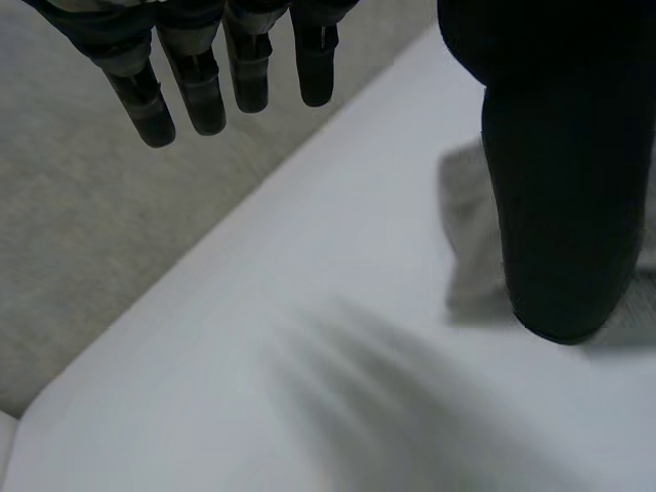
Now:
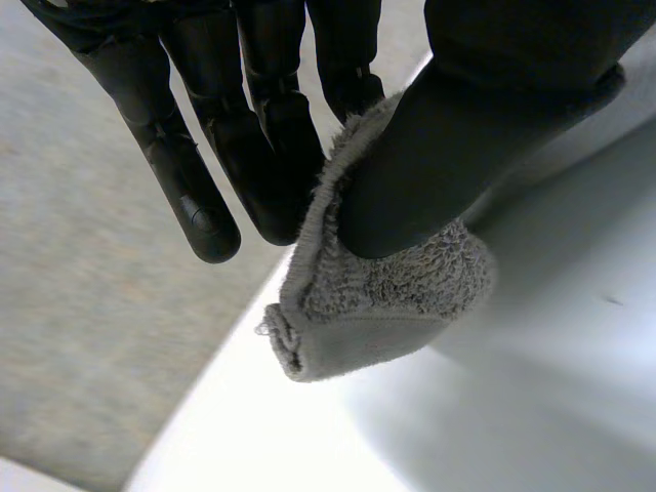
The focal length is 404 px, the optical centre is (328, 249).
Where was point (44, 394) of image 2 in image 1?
out of view
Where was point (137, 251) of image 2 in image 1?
[72, 201]
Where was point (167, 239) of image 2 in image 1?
[103, 195]
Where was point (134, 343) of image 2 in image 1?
[56, 284]
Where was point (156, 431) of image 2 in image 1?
[65, 362]
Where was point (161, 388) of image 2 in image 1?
[76, 327]
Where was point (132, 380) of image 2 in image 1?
[49, 316]
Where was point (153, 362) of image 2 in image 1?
[71, 302]
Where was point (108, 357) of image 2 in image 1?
[28, 292]
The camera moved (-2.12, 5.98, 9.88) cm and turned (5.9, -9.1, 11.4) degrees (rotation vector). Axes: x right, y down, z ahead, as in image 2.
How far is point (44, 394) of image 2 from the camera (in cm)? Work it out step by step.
In image 1: out of view, so can't triangulate
Depth ≈ 53.7 cm
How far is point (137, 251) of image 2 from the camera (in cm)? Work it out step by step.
In image 1: (72, 201)
Lens distortion: small
With the camera's turn undone = (72, 201) rotated by (-5.9, 9.1, -11.4) degrees = (154, 286)
Shift in y = 286 - 251 = 35 px
Pixels from centre = 286 - 249 = 37 px
Depth = (focal length · move down - pixels from centre · move ahead) / shift = (404 · 5.98 - 37 · 9.88) / 35 = (2415.92 - 365.56) / 35 = 2050.36 / 35 = 58.6 cm
